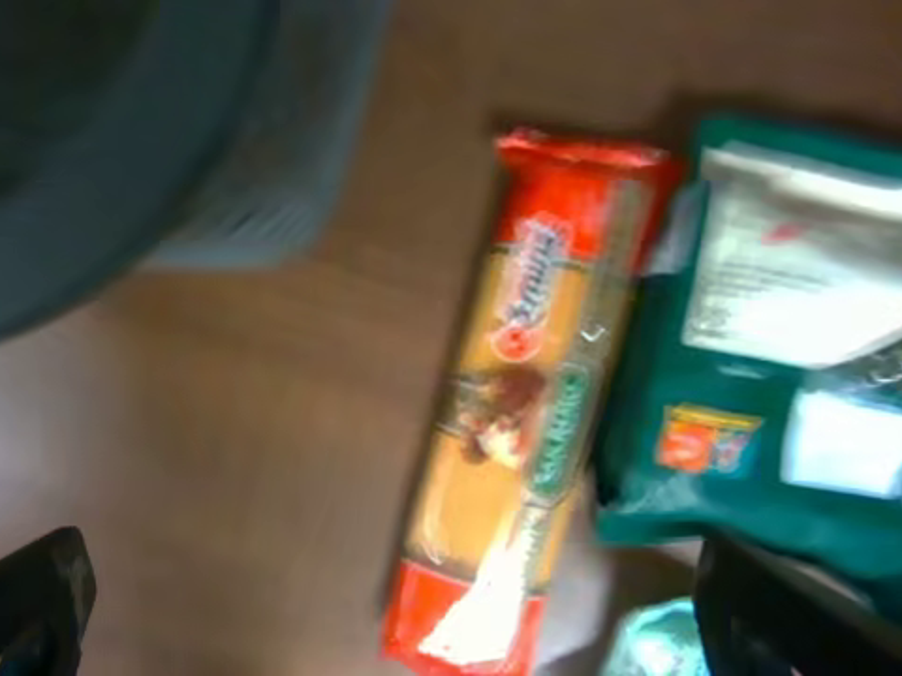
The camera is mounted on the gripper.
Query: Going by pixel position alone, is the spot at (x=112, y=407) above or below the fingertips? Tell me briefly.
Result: The spot at (x=112, y=407) appears above the fingertips in the photo.
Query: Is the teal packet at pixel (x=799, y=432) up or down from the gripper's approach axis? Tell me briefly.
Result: Move down.
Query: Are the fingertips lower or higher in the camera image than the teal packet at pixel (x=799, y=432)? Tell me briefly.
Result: In the camera image, the fingertips appear lower than the teal packet at pixel (x=799, y=432).
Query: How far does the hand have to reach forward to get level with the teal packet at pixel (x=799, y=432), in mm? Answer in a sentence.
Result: The gripper's remaining advance to be level with the teal packet at pixel (x=799, y=432) is 175 millimeters.
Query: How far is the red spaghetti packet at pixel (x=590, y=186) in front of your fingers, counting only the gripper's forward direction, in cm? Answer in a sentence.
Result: Measured along the approach axis, the fingertips are short of the red spaghetti packet at pixel (x=590, y=186) by 25.8 centimeters.
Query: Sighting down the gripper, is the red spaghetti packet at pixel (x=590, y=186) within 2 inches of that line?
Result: No.
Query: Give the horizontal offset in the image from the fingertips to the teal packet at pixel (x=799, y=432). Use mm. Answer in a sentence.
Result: The arm's lateral step to align the jaws with the teal packet at pixel (x=799, y=432) is 193 millimeters right.
